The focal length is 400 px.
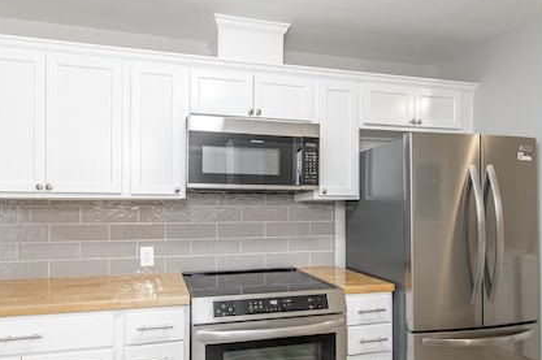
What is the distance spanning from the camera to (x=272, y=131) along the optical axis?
7.90ft

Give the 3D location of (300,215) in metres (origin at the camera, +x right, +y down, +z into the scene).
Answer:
(0.22, 0.27, 2.96)

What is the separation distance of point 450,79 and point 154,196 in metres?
2.49

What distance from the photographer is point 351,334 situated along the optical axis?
2.22m

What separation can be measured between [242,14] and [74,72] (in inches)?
40.6

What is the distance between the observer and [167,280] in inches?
95.0

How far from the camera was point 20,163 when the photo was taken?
7.10 feet

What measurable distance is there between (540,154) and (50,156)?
2.84m

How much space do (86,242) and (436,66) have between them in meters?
3.04

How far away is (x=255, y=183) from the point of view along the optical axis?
2374mm

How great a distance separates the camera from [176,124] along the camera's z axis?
7.85 feet

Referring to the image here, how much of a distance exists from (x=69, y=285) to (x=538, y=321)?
9.13 feet

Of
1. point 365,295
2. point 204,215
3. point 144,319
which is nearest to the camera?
point 144,319

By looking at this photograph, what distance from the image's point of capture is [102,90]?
229 centimetres

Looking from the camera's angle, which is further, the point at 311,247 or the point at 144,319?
the point at 311,247

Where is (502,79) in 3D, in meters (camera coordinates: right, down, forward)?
(1.56, -0.67, 2.82)

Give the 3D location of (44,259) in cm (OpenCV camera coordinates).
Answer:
(-140, 50, 245)

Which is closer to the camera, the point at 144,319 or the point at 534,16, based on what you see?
the point at 144,319

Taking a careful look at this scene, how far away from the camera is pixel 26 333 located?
5.74 feet

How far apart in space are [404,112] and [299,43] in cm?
90

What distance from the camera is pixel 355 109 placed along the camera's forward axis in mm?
2740

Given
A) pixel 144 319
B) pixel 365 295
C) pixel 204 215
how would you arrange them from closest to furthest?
pixel 144 319, pixel 365 295, pixel 204 215

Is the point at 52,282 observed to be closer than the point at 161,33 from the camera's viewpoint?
Yes
